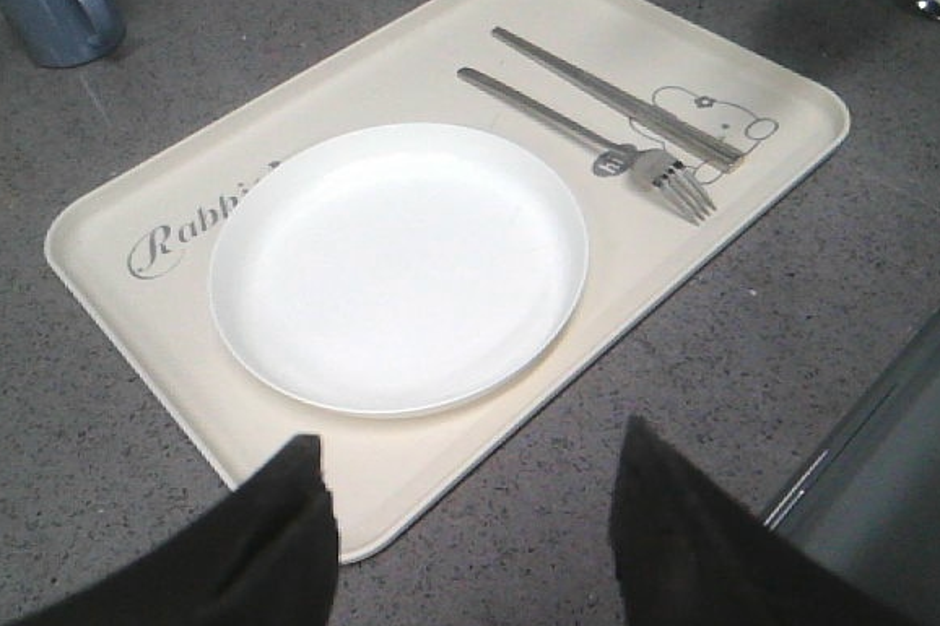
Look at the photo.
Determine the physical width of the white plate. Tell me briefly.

About 0.182 metres.

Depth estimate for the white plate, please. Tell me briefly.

Approximately 0.402 metres.

